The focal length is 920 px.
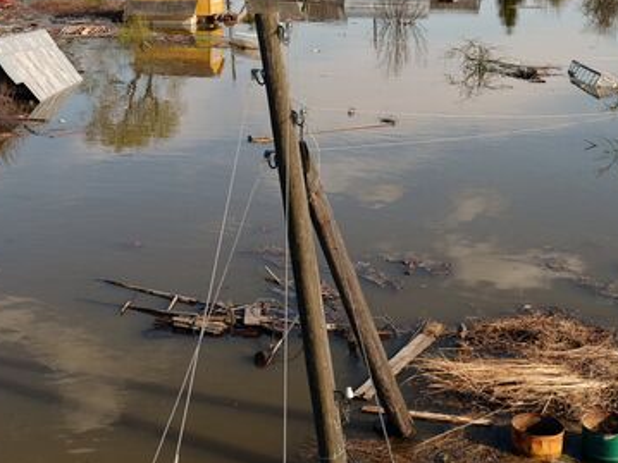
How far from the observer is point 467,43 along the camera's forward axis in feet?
136

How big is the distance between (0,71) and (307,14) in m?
29.2

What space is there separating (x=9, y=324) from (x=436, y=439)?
652 cm

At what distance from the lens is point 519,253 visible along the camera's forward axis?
16.1m

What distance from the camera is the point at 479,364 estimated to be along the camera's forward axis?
461 inches

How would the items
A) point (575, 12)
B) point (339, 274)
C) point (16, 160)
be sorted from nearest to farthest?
point (339, 274) < point (16, 160) < point (575, 12)

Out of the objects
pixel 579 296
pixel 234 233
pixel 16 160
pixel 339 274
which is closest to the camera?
pixel 339 274

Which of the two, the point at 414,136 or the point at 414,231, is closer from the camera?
the point at 414,231

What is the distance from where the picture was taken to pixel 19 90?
93.0 ft

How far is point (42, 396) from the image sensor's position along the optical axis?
11.4 metres

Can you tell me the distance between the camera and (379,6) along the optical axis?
55.0 m

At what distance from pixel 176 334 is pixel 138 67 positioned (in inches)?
985

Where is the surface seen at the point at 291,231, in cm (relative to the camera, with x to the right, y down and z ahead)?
(-16, 0, 872)

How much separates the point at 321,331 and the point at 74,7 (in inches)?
1999

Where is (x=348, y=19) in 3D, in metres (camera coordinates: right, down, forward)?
(2.27, -12.14, 52.70)

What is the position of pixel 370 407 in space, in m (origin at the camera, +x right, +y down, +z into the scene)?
(0.73, 2.06, 10.92)

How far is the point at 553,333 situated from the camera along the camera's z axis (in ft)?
40.7

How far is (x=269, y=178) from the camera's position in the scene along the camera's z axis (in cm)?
2068

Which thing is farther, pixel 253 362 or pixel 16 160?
pixel 16 160

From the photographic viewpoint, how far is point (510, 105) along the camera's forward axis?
2873cm

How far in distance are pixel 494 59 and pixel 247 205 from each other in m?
20.9

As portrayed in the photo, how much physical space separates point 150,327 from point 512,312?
5275 millimetres
